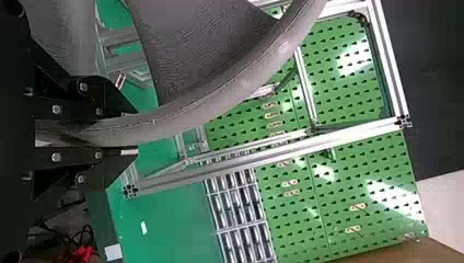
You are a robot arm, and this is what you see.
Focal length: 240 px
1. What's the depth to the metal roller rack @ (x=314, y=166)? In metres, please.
1.183 m
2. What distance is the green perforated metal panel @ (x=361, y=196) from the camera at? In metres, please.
1.180 m
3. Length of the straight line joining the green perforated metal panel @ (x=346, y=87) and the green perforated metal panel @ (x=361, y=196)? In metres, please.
0.557 m
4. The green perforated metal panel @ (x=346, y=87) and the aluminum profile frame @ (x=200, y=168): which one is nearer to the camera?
the aluminum profile frame
